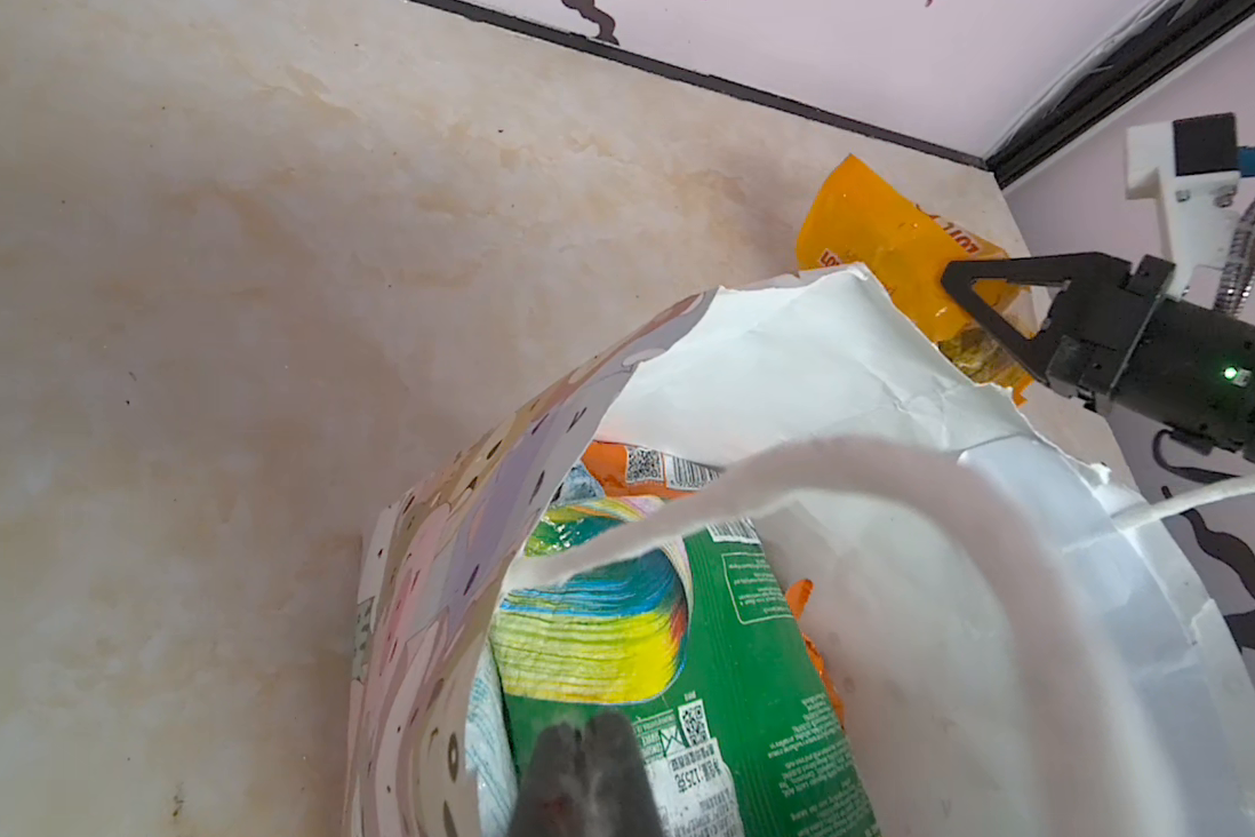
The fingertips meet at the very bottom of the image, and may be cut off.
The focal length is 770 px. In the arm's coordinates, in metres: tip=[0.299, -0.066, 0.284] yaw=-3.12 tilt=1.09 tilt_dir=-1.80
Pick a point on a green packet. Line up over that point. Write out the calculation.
Green packet: pixel (666, 636)
Going straight down, the gripper lands at: (453, 802)
Gap right in the picture ≈ 0.075 m
Gap up in the picture ≈ 0.041 m
Picture right, in the arm's axes = (cos(yaw), sin(yaw)) = (cos(-3.12), sin(-3.12)) = (-1.000, -0.022)
Picture up, in the arm's axes = (-sin(yaw), cos(yaw)) = (0.022, -1.000)
Move = gap right × picture right + gap up × picture up = 0.075 × (-1.000, -0.022) + 0.041 × (0.022, -1.000) = (-0.074, -0.043) m
Target = tip + move = (0.299, -0.066) + (-0.074, -0.043) = (0.225, -0.109) m
Distance to move = √((-0.074)² + (-0.043)²) = 0.086 m
Lined up before moving (within 0.02 m)? 0.086 ≥ 0.02, so no
